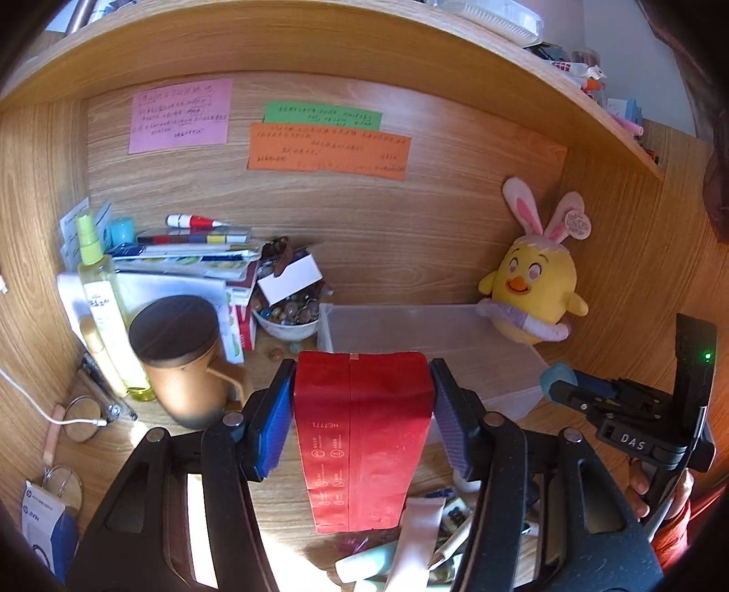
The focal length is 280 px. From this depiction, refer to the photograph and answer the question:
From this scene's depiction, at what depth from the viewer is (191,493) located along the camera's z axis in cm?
17.0

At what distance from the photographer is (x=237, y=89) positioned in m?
0.244

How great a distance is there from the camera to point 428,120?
32.1 cm

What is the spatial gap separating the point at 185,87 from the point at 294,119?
0.507 feet

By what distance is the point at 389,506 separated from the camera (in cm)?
11.7

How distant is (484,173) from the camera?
0.383m

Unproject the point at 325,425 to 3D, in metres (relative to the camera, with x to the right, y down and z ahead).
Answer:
(-0.015, 0.049, 0.095)

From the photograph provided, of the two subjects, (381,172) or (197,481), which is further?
(381,172)

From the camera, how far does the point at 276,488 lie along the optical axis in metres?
0.201

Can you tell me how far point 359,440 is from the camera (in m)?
0.099

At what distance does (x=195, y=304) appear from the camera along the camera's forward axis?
22.6 cm

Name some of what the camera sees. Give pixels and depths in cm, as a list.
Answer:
- lidded brown mug [182,364]: 18.0 cm
- flat red foil pouch [360,437]: 9.8 cm

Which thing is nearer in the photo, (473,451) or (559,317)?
(473,451)

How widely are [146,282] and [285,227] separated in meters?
0.203

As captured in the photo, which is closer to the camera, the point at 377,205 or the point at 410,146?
the point at 410,146

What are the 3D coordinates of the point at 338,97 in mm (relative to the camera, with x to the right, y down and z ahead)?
(-32, -242, 281)

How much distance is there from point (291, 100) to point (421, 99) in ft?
0.549

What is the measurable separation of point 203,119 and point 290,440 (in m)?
0.382
